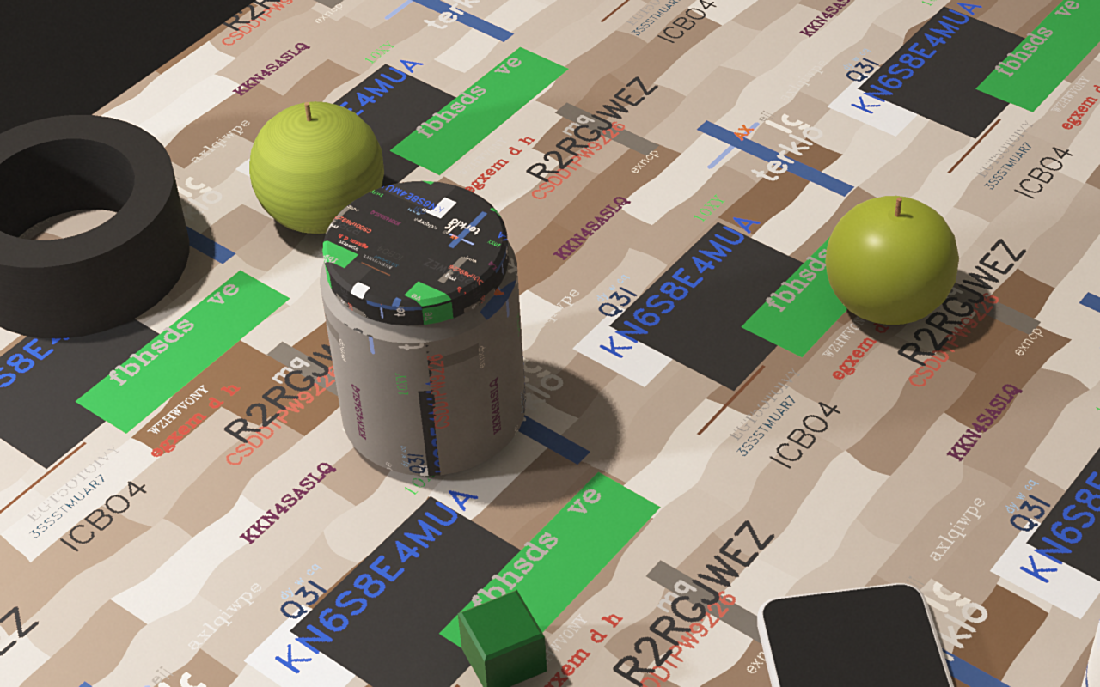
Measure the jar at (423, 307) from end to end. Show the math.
Real size ~ 13.2 cm
Edges: (403, 182), (451, 473)
Size in the image = sqrt((451 - 403)**2 + (473 - 182)**2) = 295 px
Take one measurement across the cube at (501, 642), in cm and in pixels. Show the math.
Real size ~ 3.4 cm
Edges: (466, 657), (538, 627)
Size in the image = sqrt((538 - 466)**2 + (657 - 627)**2) = 78 px
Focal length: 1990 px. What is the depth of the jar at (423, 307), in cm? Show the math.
Depth = focal length * real size / size in the image = 1990 * 13.2 / 295 = 89.0 cm
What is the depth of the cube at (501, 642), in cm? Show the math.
Depth = focal length * real size / size in the image = 1990 * 3.4 / 78 = 86.7 cm
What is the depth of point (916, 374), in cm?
93.9
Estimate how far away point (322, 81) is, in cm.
111.2
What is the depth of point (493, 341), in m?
0.857
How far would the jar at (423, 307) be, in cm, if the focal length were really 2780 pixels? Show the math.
Depth = focal length * real size / size in the image = 2780 * 13.2 / 295 = 124.4 cm
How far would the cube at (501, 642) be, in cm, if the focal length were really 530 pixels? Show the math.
Depth = focal length * real size / size in the image = 530 * 3.4 / 78 = 23.1 cm
